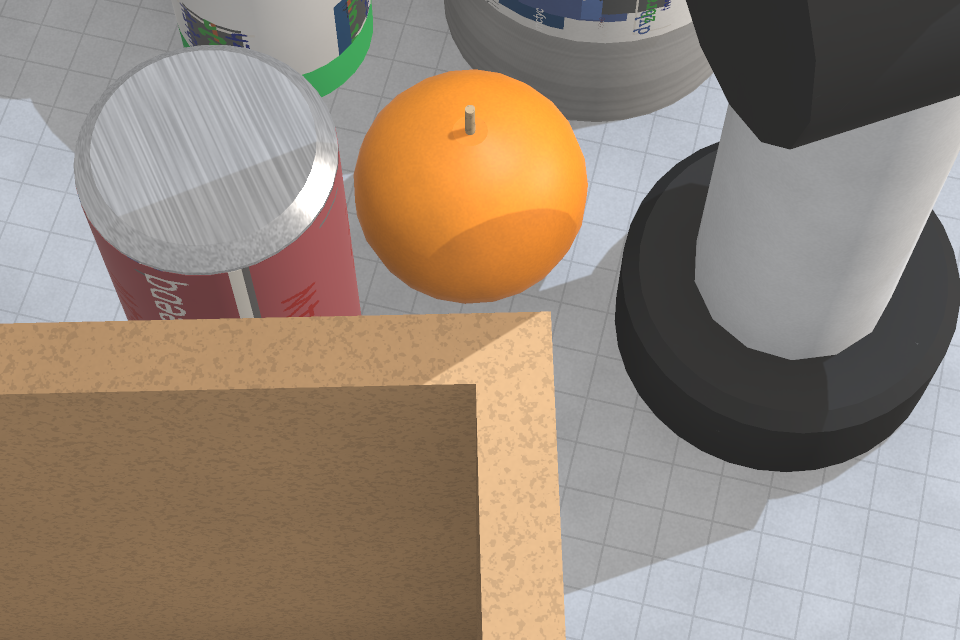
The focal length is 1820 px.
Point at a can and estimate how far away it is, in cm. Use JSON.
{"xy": [217, 190], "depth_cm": 35.8}
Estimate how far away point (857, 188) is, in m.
0.373
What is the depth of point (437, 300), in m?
0.496
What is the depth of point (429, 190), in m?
0.451
